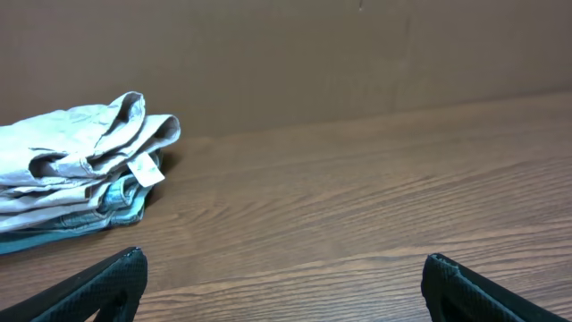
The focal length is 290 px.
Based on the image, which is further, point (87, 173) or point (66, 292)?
point (87, 173)

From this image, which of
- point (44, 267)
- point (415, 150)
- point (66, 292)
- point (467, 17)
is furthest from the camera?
point (467, 17)

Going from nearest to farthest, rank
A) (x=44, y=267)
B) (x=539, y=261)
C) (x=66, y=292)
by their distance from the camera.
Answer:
(x=66, y=292), (x=539, y=261), (x=44, y=267)

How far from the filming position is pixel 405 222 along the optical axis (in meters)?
0.351

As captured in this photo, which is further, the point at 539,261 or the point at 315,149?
the point at 315,149

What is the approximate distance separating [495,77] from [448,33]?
0.179m

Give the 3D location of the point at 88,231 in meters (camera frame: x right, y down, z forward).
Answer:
(-0.248, 0.087, 0.360)

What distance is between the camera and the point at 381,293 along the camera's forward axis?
0.271 metres

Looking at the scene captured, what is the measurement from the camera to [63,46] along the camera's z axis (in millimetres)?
478

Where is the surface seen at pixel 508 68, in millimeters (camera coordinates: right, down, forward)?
(500, -211, 647)

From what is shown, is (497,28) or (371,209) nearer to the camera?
(371,209)

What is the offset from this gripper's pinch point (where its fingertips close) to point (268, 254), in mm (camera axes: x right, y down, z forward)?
(-20, 69, 226)

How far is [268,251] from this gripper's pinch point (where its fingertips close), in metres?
0.240

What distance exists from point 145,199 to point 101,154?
0.335 feet

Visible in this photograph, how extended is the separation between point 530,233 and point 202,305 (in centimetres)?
36.0

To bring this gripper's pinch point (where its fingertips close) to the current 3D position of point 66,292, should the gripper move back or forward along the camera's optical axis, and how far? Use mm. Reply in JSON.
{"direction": "back", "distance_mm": 31}

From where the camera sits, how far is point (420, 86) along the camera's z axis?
632 mm

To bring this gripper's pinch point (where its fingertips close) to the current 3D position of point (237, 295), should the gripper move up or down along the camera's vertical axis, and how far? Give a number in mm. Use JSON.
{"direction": "down", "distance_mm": 95}

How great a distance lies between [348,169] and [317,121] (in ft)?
0.659

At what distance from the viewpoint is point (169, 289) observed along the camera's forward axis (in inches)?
11.43

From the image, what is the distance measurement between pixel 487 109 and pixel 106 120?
74.0 cm

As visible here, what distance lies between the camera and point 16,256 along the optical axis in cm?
34.5

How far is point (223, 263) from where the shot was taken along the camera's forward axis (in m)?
0.314

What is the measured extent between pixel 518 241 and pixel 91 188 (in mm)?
488

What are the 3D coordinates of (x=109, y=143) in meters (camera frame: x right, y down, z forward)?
(-0.239, -0.025, 0.388)

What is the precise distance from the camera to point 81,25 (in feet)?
1.533

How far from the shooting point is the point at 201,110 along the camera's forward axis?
0.578m
